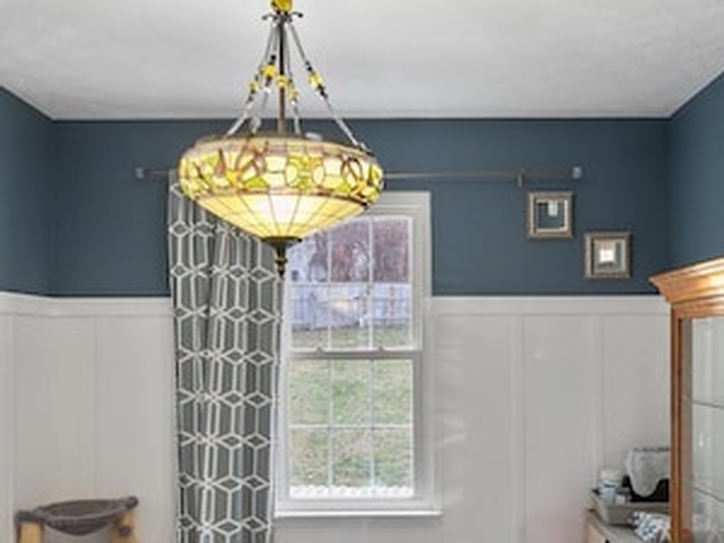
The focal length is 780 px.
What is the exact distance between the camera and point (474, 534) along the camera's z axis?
13.5ft

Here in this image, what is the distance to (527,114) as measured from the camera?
4.38 metres

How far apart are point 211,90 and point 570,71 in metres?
1.69

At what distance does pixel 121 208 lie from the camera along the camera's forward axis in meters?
4.35

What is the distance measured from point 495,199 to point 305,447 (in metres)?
1.71

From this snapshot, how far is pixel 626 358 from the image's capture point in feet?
14.0

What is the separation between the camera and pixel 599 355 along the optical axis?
4255 mm

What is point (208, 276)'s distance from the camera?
4.19 meters

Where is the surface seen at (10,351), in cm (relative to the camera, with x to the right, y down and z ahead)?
(-177, 41, 390)

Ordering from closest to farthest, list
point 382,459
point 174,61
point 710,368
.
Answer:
point 710,368 < point 174,61 < point 382,459

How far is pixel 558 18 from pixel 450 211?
4.59 feet

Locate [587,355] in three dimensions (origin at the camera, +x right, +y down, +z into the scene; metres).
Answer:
(1.22, 0.47, 4.25)

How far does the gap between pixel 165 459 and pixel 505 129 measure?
8.45 feet

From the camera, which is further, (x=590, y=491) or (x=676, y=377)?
(x=590, y=491)

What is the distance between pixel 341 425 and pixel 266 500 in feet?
1.87

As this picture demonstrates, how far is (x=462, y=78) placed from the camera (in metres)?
3.79

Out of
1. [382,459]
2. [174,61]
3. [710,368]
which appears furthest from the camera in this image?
[382,459]

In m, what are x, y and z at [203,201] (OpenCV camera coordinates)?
(-0.43, -0.18, 2.18)

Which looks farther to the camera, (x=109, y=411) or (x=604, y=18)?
(x=109, y=411)

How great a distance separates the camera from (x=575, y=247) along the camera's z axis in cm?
439

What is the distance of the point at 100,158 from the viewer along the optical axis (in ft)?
14.4

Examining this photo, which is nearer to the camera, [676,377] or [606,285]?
[676,377]

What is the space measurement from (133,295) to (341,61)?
169 centimetres
